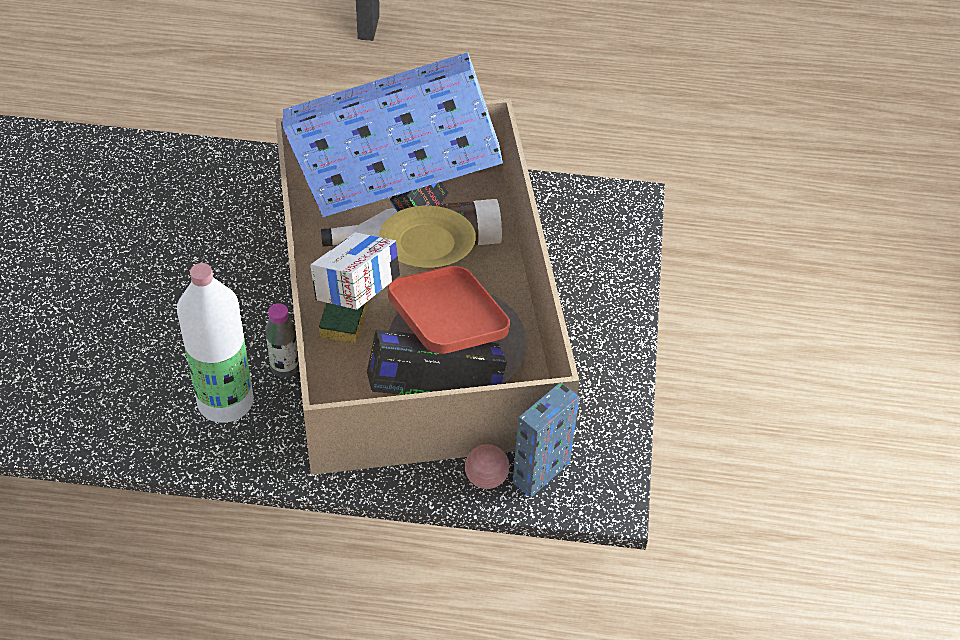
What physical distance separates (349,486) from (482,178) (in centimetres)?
67.6

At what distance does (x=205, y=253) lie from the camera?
2.434 metres

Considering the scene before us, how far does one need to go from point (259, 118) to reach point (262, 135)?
6.2cm

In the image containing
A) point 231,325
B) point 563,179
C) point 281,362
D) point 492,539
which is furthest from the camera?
point 492,539

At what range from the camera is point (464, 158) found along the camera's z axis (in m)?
2.310

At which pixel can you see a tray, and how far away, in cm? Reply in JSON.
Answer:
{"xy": [448, 309], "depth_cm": 223.2}

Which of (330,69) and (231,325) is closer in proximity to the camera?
(231,325)

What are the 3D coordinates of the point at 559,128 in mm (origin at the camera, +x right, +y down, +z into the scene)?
(201, -484, 3619)

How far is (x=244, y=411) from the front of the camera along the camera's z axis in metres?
2.225

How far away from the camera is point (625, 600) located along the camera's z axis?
2.803 meters

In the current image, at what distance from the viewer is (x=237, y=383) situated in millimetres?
2162

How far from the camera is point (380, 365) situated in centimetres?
213.7

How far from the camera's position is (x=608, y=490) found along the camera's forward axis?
2165mm

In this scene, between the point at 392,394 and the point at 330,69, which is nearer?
the point at 392,394

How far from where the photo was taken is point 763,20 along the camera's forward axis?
390.5 cm

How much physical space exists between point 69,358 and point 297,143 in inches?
19.76

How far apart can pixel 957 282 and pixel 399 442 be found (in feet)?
5.725

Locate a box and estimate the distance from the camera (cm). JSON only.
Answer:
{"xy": [545, 439], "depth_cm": 205.3}

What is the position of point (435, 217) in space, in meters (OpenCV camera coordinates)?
(-0.072, -0.167, 2.331)
